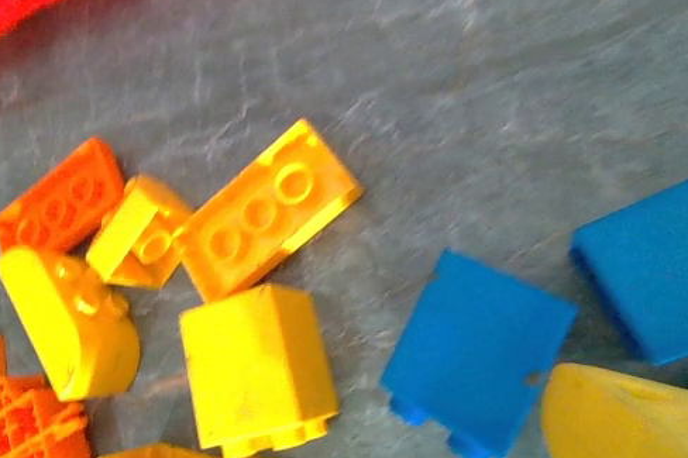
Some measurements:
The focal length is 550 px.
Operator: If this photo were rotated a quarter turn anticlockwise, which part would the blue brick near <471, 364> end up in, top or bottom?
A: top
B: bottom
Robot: A: top
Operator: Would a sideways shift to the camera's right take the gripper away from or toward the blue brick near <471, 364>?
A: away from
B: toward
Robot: B: toward
